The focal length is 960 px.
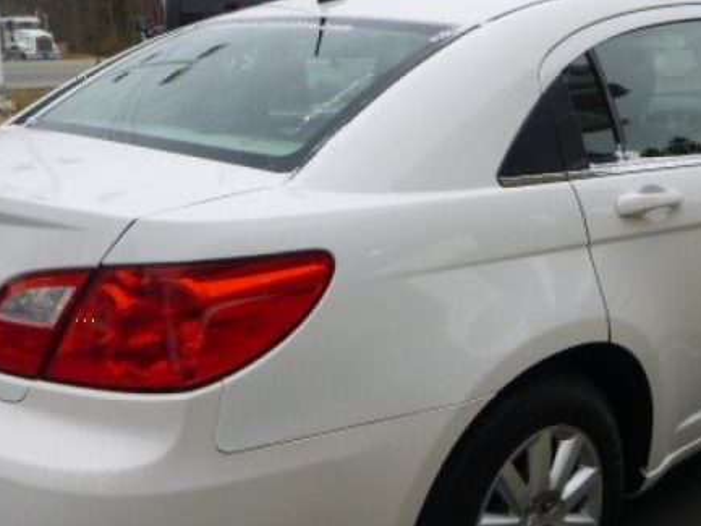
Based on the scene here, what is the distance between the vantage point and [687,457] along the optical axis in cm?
278

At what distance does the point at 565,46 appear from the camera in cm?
242

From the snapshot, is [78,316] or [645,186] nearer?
[78,316]

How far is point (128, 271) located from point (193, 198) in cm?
21

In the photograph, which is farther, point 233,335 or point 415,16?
point 415,16

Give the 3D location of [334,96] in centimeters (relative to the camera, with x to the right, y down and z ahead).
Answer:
(-4, -40, 228)

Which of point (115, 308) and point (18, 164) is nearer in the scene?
point (115, 308)

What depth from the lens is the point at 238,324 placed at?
1.74 metres

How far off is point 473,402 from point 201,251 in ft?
2.13

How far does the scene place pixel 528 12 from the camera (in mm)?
2455

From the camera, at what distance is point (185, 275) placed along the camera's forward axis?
5.67ft

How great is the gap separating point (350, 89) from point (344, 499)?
0.96 m

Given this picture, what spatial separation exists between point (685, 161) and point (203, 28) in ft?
5.21

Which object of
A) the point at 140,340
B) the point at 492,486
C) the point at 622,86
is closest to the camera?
the point at 140,340

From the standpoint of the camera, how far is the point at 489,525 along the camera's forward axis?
2145 millimetres

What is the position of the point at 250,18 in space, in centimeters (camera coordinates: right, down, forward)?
(-32, -77, 304)

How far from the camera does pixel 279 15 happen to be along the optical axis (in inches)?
117

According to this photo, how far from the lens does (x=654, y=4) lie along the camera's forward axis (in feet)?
9.08

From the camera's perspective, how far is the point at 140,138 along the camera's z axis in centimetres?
242

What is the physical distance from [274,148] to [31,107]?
1.28 meters

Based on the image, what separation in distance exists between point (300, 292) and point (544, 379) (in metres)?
0.71

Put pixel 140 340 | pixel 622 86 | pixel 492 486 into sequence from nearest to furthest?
pixel 140 340 < pixel 492 486 < pixel 622 86

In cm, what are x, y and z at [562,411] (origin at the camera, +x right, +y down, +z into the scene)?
(49, 35, 222)
